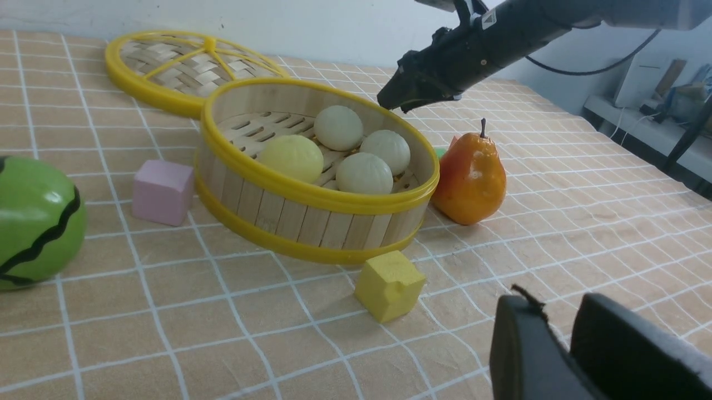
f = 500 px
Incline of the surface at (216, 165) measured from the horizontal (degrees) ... 87
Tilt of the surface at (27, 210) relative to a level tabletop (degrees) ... 44
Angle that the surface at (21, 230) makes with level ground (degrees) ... 64
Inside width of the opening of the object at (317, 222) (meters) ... 0.213
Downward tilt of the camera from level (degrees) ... 30
